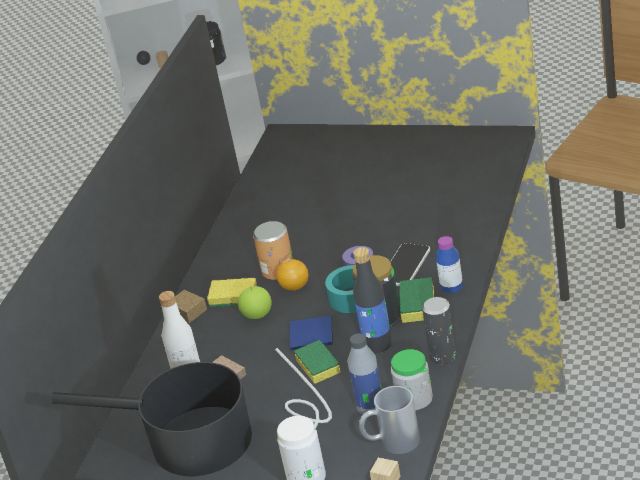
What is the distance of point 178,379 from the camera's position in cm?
312.0

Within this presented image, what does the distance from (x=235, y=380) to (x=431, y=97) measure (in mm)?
1085

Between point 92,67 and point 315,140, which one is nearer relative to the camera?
point 315,140

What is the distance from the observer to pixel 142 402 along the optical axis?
304.8 cm

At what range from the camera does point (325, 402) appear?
10.230 feet

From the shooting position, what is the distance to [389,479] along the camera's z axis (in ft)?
9.453

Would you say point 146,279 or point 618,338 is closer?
point 146,279

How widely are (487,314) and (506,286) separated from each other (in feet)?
0.370

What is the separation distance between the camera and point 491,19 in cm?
368.8

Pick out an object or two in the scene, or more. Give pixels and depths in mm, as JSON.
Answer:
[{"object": "cube", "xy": [385, 470], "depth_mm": 2888}, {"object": "tile", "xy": [310, 332], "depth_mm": 3302}]

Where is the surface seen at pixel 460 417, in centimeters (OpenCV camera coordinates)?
(37.5, 47.4, 428.7)

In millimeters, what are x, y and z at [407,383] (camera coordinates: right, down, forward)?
(165, 270, 3021)

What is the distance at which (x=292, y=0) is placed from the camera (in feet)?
12.477

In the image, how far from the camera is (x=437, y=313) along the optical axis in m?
3.086

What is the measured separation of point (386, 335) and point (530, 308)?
103.5cm

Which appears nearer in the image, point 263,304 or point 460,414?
point 263,304

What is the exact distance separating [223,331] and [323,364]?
11.19 inches

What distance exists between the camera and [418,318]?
3282 mm
